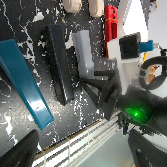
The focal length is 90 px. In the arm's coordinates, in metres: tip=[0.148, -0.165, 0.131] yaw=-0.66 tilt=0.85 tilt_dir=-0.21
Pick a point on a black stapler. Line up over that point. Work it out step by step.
Black stapler: at (59, 65)
Going straight down, the gripper lands at: (47, 108)
Offset right in the image ≈ 0.024 m
Offset up in the image ≈ 0.067 m
Image right, in the arm's axes = (cos(yaw), sin(yaw)) = (cos(-0.66), sin(-0.66)) = (0.790, -0.613)
Image up, in the arm's axes = (-sin(yaw), cos(yaw)) = (0.613, 0.790)
Move = offset right × image right + offset up × image up = 0.024 × (0.790, -0.613) + 0.067 × (0.613, 0.790) = (0.060, 0.038) m
New position = tip + move = (0.148, -0.165) + (0.060, 0.038) = (0.208, -0.127) m
Length of the move = √(0.060² + 0.038²) = 0.071 m
Lined up already (within 0.02 m)? 0.071 ≥ 0.02, so no
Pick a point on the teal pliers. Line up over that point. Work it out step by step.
Teal pliers: at (21, 82)
Going straight down, the gripper lands at: (47, 108)
Offset right in the image ≈ -0.033 m
Offset up in the image ≈ 0.044 m
Image right, in the arm's axes = (cos(yaw), sin(yaw)) = (cos(-0.66), sin(-0.66)) = (0.790, -0.613)
Image up, in the arm's axes = (-sin(yaw), cos(yaw)) = (0.613, 0.790)
Move = offset right × image right + offset up × image up = -0.033 × (0.790, -0.613) + 0.044 × (0.613, 0.790) = (0.001, 0.055) m
New position = tip + move = (0.148, -0.165) + (0.001, 0.055) = (0.149, -0.110) m
Length of the move = √(0.001² + 0.055²) = 0.055 m
Lined up already (within 0.02 m)? 0.055 ≥ 0.02, so no
